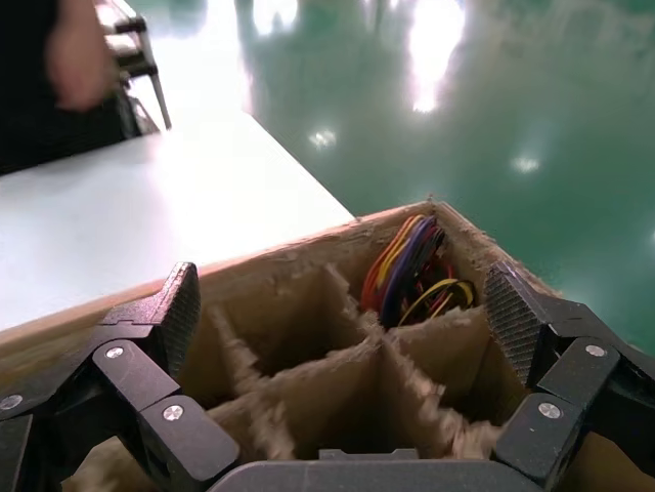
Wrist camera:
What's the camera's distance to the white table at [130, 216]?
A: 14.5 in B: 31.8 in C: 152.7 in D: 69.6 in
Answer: B
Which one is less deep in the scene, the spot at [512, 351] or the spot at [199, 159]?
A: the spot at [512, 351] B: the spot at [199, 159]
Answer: A
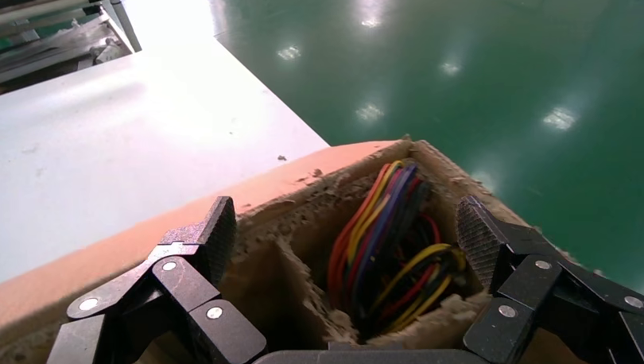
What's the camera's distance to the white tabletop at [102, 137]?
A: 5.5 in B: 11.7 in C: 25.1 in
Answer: C
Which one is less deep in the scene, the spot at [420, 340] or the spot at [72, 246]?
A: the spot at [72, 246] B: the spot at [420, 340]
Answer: B
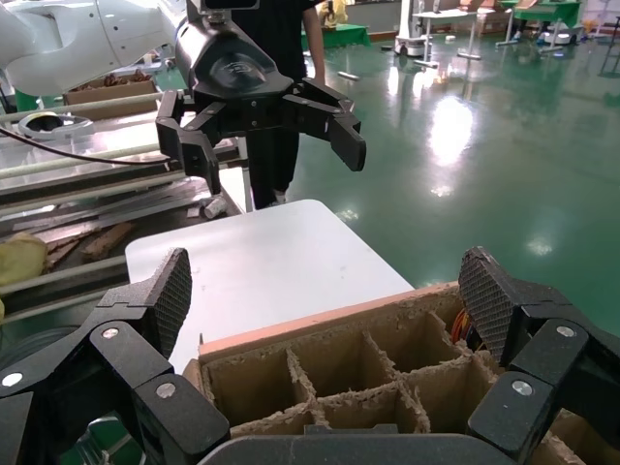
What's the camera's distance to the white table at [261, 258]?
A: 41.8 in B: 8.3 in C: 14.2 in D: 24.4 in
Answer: A
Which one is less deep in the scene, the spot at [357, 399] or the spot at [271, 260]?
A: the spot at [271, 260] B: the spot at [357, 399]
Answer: B
